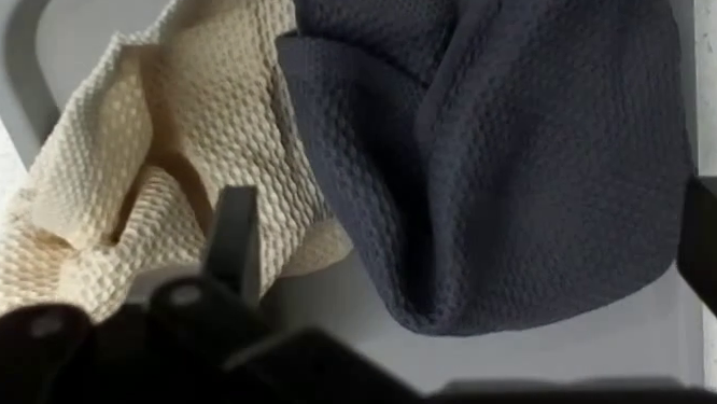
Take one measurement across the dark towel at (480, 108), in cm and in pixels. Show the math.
Real size ≈ 16.4 cm
Edge pixels: (314, 166), (678, 41)
Size in the image = √((678 − 314)² + (166 − 41)²) = 385 px
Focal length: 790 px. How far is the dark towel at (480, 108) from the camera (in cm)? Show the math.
Depth = focal length × real size / size in the image = 790 × 16.4 / 385 = 33.7 cm
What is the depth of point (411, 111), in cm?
32.5
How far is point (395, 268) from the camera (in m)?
0.303
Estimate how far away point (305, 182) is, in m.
0.352
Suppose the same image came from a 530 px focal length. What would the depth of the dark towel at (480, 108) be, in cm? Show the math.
Depth = focal length × real size / size in the image = 530 × 16.4 / 385 = 22.6 cm
